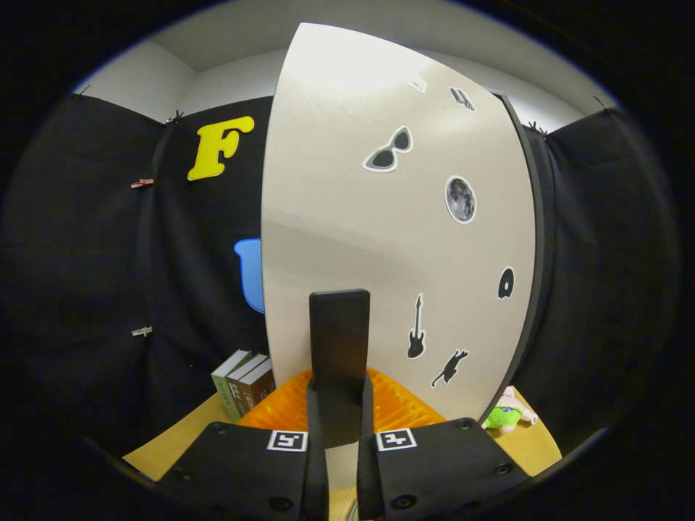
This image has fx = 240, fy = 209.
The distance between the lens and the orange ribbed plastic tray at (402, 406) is 87 mm.
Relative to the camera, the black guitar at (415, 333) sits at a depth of 139 mm.
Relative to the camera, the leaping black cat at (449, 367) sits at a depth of 147 mm.
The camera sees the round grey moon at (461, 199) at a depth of 141 mm.
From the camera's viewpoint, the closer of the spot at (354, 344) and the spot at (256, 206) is the spot at (354, 344).
